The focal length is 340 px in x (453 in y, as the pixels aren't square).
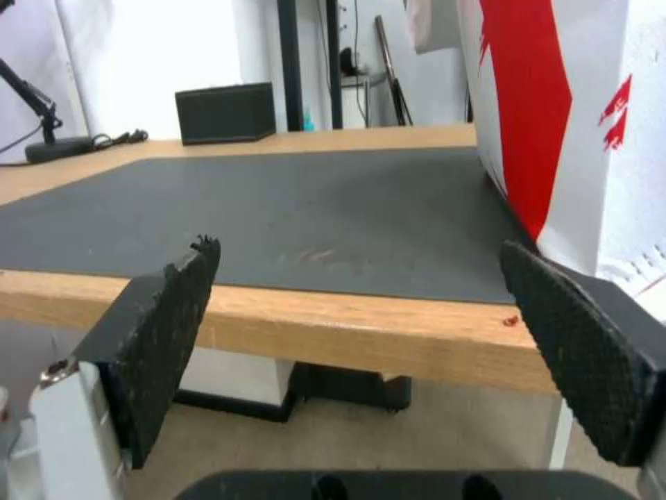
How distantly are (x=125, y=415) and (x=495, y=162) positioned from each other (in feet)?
0.833

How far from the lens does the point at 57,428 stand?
0.064 meters

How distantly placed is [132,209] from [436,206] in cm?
37.7

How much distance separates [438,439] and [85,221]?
1.062 metres

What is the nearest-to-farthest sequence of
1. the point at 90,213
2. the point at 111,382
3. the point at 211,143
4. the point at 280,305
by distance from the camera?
the point at 111,382 < the point at 280,305 < the point at 90,213 < the point at 211,143

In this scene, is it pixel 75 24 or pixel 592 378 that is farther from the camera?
pixel 75 24

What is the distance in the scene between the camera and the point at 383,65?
9.206 feet

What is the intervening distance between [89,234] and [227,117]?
46.8 cm

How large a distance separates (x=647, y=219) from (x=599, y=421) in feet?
0.424

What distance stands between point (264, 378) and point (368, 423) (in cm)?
38.0

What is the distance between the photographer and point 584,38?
164 mm

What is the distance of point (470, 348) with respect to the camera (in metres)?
0.194

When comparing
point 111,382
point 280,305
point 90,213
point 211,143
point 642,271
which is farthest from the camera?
point 211,143

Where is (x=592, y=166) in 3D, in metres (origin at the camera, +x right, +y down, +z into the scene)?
(0.129, -0.030, 0.168)

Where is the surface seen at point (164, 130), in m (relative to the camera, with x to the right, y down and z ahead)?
(-0.498, -0.258, 0.997)

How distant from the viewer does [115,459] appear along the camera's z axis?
0.070m

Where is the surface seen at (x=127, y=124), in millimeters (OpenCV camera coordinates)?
(-620, -278, 1022)

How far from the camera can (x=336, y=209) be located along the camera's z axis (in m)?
0.370

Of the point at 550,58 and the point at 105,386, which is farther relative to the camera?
the point at 550,58

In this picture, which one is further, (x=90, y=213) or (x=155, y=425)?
(x=90, y=213)

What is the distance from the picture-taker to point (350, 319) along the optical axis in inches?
8.46

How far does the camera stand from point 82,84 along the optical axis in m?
1.023

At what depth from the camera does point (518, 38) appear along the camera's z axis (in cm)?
20.1
